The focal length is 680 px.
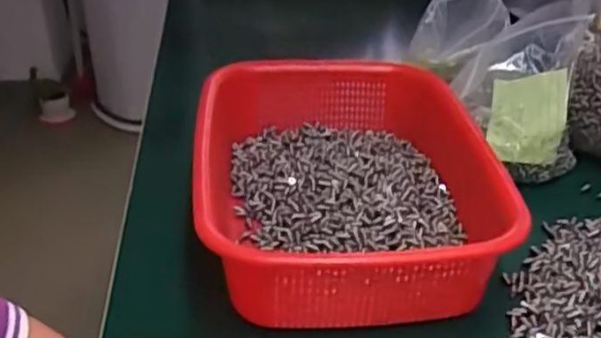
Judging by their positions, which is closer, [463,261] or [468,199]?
[463,261]

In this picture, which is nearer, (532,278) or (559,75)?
(532,278)

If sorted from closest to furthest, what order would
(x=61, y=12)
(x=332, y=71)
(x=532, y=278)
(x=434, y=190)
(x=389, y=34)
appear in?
(x=532, y=278) → (x=434, y=190) → (x=332, y=71) → (x=389, y=34) → (x=61, y=12)

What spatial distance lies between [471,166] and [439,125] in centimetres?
5.8

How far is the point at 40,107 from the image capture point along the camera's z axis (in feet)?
6.81

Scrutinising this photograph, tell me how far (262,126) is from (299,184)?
10.3 centimetres

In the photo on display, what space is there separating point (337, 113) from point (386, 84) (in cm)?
4.9

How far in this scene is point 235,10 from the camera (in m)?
1.02

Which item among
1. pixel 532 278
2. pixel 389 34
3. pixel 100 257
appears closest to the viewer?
pixel 532 278

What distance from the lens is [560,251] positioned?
1.559 ft

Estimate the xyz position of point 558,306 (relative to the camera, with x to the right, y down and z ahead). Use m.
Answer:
(0.167, 0.089, 0.430)

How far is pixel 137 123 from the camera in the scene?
199.6cm

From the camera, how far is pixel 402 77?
0.58 m

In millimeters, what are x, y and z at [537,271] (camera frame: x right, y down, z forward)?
(165, 71, 462)

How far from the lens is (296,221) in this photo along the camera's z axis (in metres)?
0.48

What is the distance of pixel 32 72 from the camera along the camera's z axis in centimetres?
211.2

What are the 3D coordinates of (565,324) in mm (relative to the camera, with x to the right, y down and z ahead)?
(168, 98, 419)

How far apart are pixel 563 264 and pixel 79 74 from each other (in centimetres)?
195.5

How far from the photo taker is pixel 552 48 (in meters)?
0.56

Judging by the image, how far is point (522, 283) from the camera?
0.45 meters

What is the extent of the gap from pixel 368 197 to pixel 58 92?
179.7 centimetres

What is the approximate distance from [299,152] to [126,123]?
153.3 cm

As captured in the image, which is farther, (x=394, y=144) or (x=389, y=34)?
(x=389, y=34)
